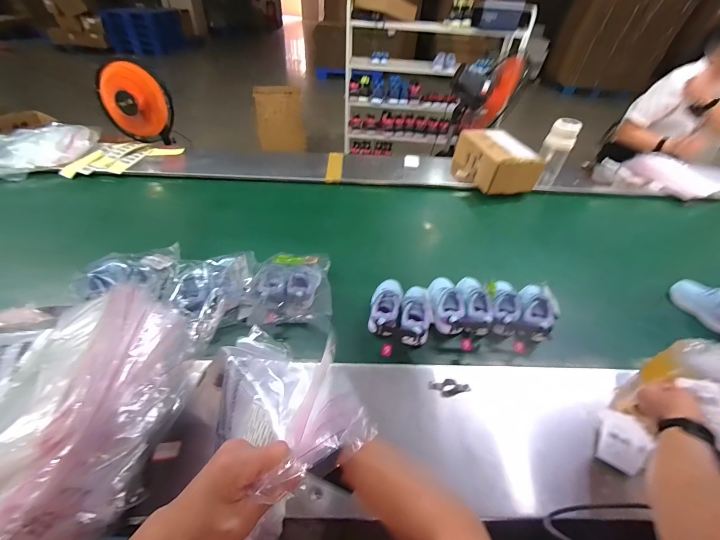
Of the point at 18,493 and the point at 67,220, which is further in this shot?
the point at 67,220

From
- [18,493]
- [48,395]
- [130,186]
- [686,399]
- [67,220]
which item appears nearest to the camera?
[18,493]

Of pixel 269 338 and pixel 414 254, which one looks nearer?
pixel 269 338

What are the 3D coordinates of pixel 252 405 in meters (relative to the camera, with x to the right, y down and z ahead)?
(-0.122, 0.153, 0.346)

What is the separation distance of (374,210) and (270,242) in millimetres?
428

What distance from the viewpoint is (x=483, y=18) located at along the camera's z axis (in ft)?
5.704

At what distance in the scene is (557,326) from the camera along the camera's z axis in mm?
1051

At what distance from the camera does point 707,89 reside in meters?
1.280

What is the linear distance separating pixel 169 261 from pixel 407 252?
0.855 m

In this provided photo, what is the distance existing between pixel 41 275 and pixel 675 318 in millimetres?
1723

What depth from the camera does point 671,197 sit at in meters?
1.165

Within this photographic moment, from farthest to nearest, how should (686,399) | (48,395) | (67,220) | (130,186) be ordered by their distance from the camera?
(130,186), (67,220), (686,399), (48,395)

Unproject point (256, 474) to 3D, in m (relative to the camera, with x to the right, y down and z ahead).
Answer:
(-0.082, 0.162, 0.241)

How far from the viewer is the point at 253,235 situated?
3.787 ft

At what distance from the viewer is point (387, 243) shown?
1.281m

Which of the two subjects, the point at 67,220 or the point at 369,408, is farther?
the point at 67,220

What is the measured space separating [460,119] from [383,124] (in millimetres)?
774

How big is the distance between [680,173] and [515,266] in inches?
28.96

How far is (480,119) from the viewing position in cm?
160.0

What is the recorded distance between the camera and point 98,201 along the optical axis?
3.415ft

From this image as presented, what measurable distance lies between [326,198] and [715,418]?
1.090m

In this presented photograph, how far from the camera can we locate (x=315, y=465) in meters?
0.255

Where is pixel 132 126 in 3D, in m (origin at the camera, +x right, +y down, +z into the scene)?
(-1.002, -0.632, 1.344)
